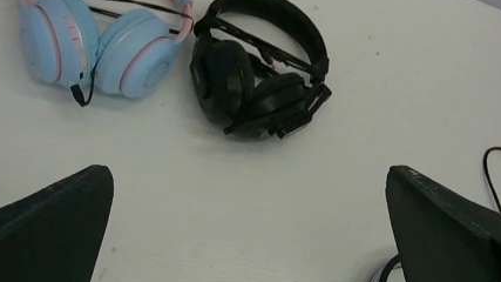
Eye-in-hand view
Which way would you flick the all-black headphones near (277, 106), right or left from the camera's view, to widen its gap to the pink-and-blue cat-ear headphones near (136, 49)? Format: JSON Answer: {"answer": "right"}
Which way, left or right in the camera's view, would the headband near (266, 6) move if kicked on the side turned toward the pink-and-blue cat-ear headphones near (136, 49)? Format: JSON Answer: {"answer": "right"}
